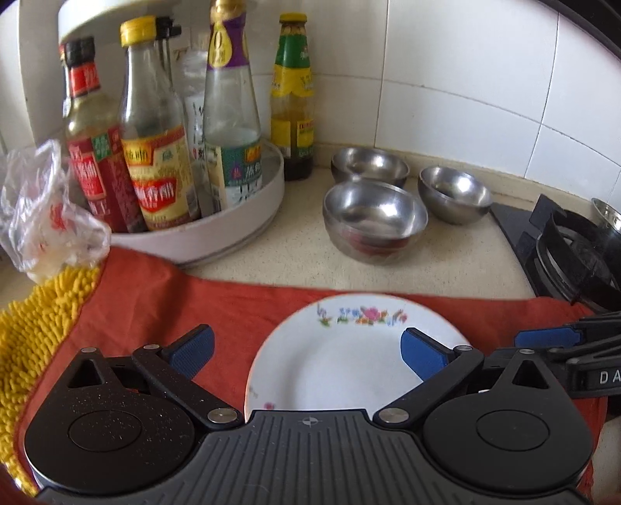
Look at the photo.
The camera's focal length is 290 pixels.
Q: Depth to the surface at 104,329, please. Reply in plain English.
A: The surface at 104,329 sits 21.8 cm from the camera.
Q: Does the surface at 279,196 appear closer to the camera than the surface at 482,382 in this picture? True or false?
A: False.
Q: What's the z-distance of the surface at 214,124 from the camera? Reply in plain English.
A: The range from the camera to the surface at 214,124 is 24.9 cm.
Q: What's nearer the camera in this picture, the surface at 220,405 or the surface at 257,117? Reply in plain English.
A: Of the surface at 220,405 and the surface at 257,117, the shallower in depth is the surface at 220,405.
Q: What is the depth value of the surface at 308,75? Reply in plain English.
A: The range from the camera to the surface at 308,75 is 35.4 cm.
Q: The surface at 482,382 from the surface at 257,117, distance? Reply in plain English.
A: distance from the surface at 482,382 to the surface at 257,117 is roughly 29.5 cm
